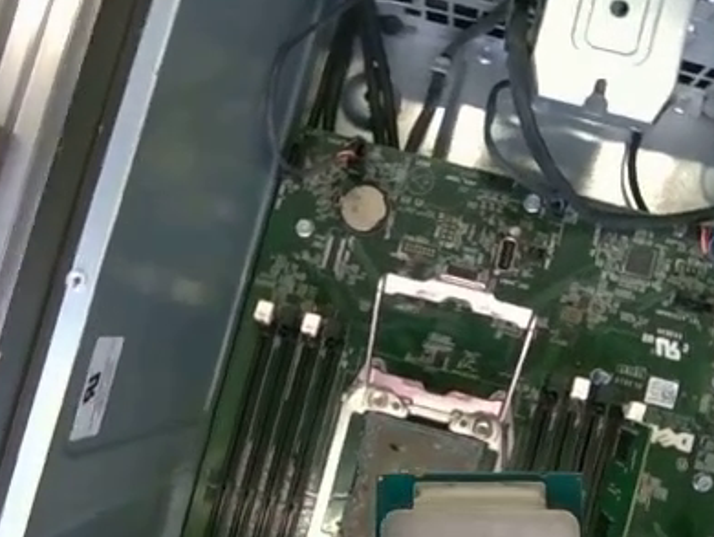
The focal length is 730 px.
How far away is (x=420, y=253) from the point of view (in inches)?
12.55

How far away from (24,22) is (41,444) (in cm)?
27.3

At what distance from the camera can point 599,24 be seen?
9.30 inches

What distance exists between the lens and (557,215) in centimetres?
31.2

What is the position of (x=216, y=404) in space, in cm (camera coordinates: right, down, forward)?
(-6.0, 5.9, 32.4)

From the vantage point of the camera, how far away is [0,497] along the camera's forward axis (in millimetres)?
176

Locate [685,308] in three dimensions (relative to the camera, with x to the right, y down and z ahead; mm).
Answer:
(142, 17, 300)

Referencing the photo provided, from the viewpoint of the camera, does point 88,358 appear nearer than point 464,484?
No

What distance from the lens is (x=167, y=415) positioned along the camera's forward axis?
276 millimetres

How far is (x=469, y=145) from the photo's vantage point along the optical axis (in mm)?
335

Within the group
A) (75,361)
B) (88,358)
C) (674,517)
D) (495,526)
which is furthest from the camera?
(674,517)

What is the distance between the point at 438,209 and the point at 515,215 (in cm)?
3.4

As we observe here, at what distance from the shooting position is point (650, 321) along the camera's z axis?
302 mm

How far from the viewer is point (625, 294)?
0.305 metres

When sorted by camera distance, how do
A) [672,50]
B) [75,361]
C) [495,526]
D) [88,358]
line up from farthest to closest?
[672,50]
[88,358]
[75,361]
[495,526]

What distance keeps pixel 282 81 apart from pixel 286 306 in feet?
0.304

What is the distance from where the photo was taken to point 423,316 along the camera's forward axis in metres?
0.315

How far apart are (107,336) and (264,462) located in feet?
0.411

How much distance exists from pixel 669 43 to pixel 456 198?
4.48 inches

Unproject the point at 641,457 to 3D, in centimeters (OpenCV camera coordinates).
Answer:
(10.8, 7.2, 26.5)

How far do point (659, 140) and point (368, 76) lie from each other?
0.450 feet

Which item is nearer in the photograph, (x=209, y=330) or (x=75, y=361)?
(x=75, y=361)
